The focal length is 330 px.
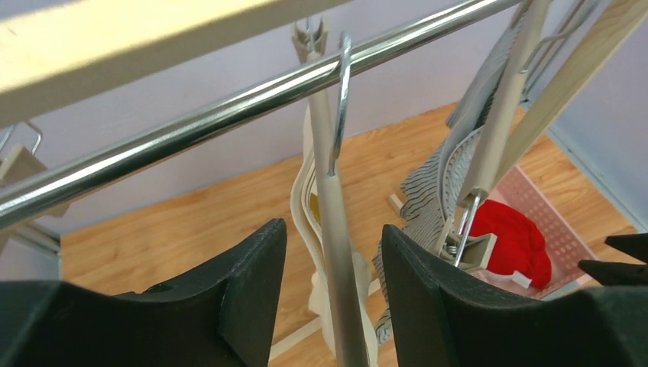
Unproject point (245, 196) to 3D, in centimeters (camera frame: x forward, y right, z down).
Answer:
(70.6, -18.0, 2.1)

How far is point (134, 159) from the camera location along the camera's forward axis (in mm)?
85

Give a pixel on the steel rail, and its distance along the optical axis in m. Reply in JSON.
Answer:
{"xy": [191, 126], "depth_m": 0.089}

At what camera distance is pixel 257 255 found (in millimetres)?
108

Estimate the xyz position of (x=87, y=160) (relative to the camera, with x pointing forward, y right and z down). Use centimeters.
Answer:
(8.4, -6.2, -0.7)

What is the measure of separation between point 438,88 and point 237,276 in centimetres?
78.8

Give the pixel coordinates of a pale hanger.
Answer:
(341, 297)

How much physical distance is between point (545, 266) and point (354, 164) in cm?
42.3

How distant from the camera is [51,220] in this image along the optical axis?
2.016 ft

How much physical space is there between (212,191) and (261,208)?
11.7cm

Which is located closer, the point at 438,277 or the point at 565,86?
the point at 438,277

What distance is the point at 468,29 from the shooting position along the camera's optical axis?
65.4 cm

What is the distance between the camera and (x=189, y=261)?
634 millimetres

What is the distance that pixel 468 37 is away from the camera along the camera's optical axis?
67.4cm

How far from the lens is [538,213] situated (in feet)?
2.128

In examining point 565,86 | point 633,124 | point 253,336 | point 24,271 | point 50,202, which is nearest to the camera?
point 50,202

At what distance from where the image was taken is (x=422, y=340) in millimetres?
80

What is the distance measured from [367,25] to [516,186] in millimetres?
443

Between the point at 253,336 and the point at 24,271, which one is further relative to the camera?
the point at 24,271
